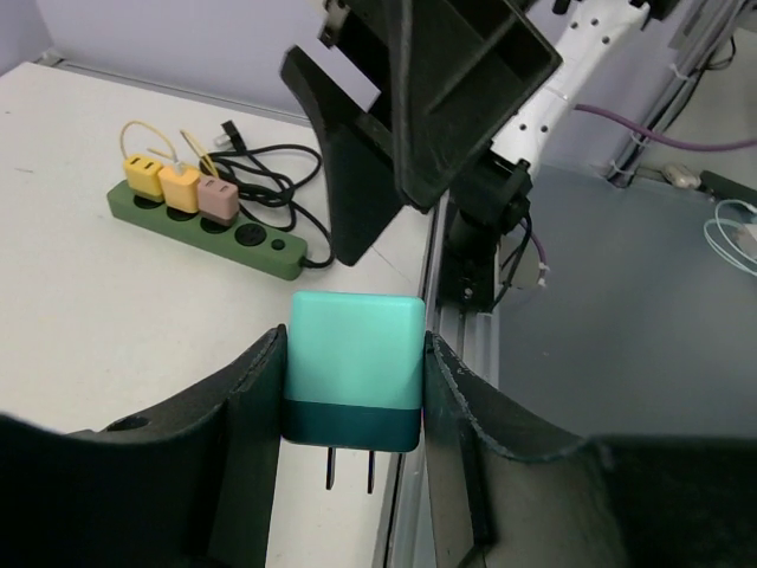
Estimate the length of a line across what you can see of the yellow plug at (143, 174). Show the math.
Physical span ≈ 4.8 cm
Endpoints: (142, 196), (144, 155)
Apparent span = √((144 − 142)² + (196 − 155)²) = 41 px
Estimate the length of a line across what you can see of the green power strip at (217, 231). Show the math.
Physical span ≈ 25.0 cm
Endpoints: (109, 192), (302, 262)
Apparent span = √((302 − 109)² + (262 − 192)²) = 205 px
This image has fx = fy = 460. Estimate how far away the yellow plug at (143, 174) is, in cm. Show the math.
Distance = focal length × physical span ÷ apparent span = 460 × 4.8 ÷ 41 = 53.9 cm
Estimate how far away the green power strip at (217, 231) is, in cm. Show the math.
Distance = focal length × physical span ÷ apparent span = 460 × 25.0 ÷ 205 = 56.1 cm
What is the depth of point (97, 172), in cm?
61.4
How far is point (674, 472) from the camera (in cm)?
3.2
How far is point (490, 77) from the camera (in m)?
0.178
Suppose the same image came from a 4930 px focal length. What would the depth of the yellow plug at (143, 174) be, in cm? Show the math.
Distance = focal length × physical span ÷ apparent span = 4930 × 4.8 ÷ 41 = 577.2 cm
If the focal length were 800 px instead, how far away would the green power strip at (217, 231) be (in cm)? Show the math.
Distance = focal length × physical span ÷ apparent span = 800 × 25.0 ÷ 205 = 97.6 cm
